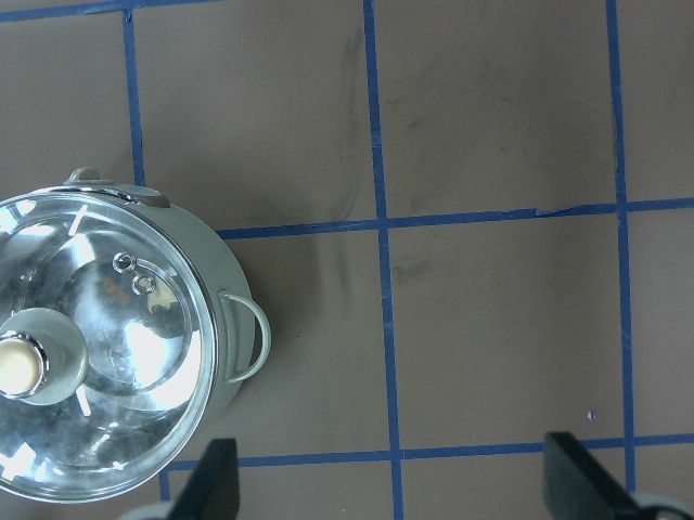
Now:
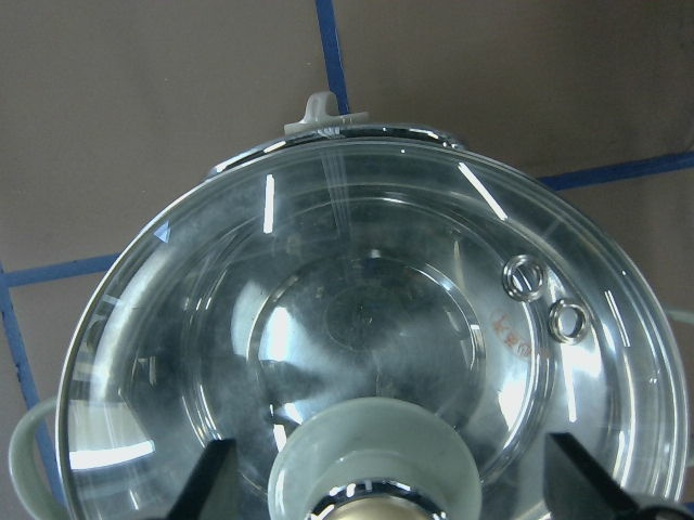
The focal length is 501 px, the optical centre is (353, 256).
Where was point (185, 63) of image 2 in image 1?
[51, 138]
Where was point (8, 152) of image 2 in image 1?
out of view
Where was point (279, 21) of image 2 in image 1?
[107, 120]
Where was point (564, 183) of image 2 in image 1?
[268, 233]
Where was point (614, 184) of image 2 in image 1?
[298, 237]
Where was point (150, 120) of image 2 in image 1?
[26, 169]
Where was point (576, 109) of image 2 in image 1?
[277, 190]
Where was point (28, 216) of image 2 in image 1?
out of view
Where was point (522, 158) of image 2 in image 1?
[244, 215]
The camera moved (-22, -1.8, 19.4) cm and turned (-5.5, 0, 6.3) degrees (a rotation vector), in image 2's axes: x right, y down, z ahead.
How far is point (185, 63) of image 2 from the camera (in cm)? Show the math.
Same point in image 1: (51, 138)
Lens distortion: small
Corrected for the turn = (51, 138) rotated by (5.5, 0, -6.3) degrees = (30, 121)
Parallax in x = 30 - 185 = -155 px
Pixels from centre = 30 - 353 = -323 px
Depth = (focal length × move right - pixels from centre × move ahead) / parallax = (501 × (-22) - (-323) × 19.4) / (-155) = (-11022 - (-6266.2)) / (-155) = -4755.8 / (-155) = 30.7 cm
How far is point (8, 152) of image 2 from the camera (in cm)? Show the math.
Same point in image 1: out of view, so can't triangulate
Depth ≈ 31.2 cm
